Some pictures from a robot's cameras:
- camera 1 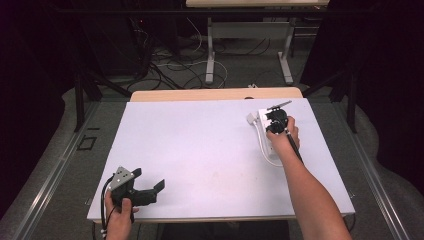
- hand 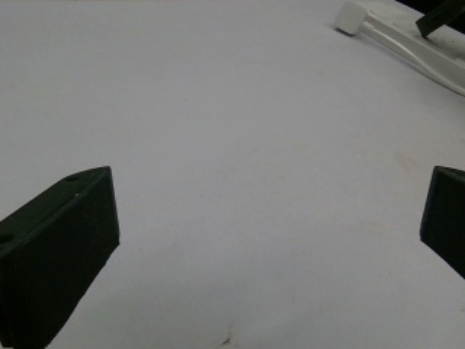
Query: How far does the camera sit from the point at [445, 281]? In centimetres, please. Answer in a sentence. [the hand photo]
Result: The z-distance from the camera to the point at [445, 281] is 17.3 cm.
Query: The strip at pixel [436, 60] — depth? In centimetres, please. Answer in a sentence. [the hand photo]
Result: The depth of the strip at pixel [436, 60] is 36.0 cm.
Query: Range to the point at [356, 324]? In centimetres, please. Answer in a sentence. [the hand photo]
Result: The point at [356, 324] is at a depth of 15.0 cm.
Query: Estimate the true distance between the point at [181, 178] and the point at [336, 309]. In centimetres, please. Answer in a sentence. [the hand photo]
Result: A straight line from the point at [181, 178] to the point at [336, 309] would be 11.5 cm long.
